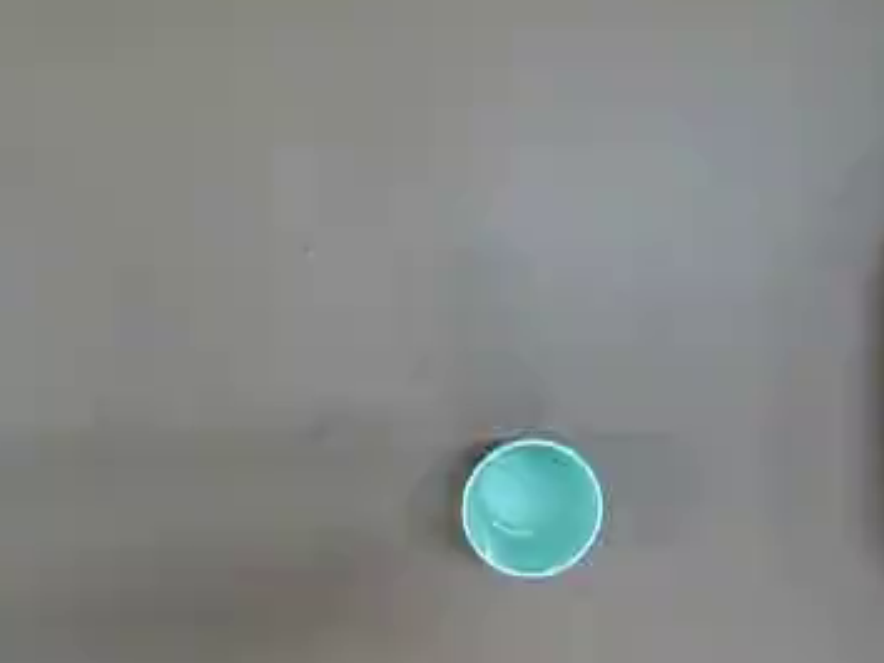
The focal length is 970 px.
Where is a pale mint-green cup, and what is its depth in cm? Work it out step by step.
Position in the image: (531, 499)
Edge pixels: (532, 439), (532, 577)
Size in pixels = 577 - 439 = 138 px
Real size ≈ 8.2 cm
Distance from the camera = focal length * real size / size in pixels = 970 * 8.2 / 138 = 57.6 cm
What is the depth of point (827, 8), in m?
0.58
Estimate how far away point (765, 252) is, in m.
0.60
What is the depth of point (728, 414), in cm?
61.1
